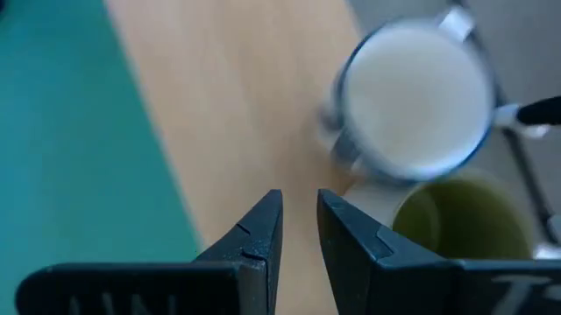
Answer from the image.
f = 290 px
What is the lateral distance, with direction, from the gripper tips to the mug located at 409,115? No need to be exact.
right: 6 centimeters
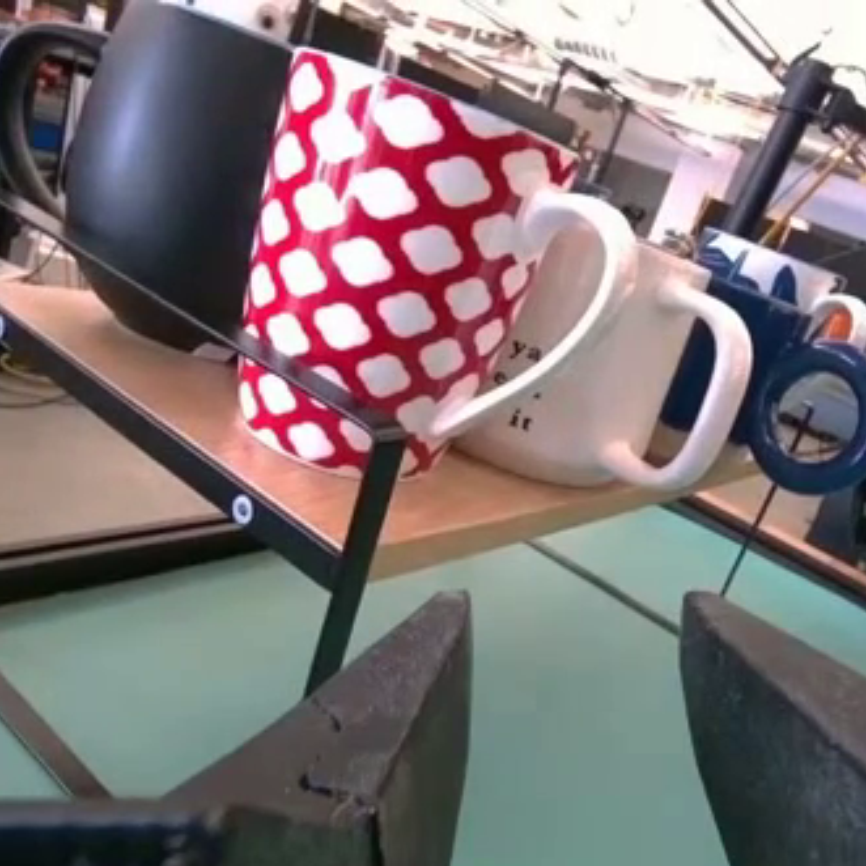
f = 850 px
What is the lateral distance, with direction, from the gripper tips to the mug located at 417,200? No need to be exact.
left: 3 centimeters
